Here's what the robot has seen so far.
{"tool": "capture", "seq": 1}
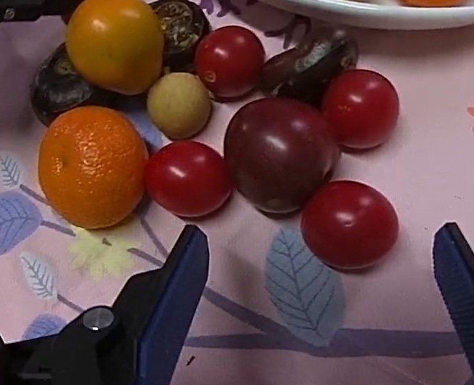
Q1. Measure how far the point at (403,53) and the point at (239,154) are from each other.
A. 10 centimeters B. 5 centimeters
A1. A

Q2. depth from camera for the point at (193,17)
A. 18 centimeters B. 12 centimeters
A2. A

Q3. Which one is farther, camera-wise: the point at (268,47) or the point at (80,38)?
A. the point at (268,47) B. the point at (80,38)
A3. A

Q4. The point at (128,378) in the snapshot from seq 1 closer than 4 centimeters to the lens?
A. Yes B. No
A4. B

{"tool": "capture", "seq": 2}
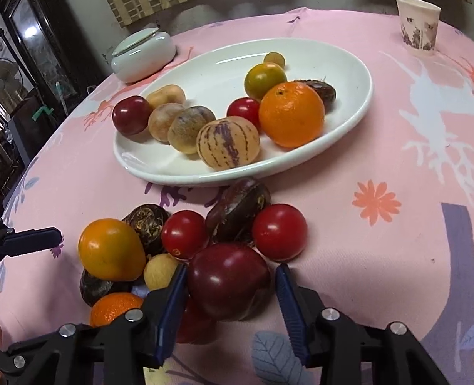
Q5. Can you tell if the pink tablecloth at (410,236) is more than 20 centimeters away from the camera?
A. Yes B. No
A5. B

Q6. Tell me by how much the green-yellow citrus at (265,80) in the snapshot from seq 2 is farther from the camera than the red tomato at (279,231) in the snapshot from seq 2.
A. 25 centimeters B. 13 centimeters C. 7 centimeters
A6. C

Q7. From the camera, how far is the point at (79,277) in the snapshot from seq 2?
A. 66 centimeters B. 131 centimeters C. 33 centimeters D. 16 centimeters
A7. D

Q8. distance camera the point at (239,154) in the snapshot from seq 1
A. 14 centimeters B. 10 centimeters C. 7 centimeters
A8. A

